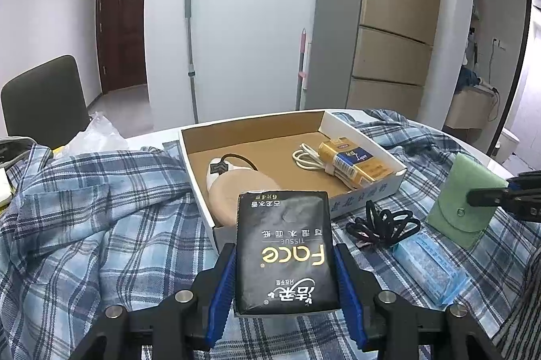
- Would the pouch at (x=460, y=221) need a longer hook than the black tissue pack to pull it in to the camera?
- Yes.
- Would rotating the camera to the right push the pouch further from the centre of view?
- No.
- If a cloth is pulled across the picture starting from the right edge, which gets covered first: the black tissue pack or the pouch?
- The pouch.
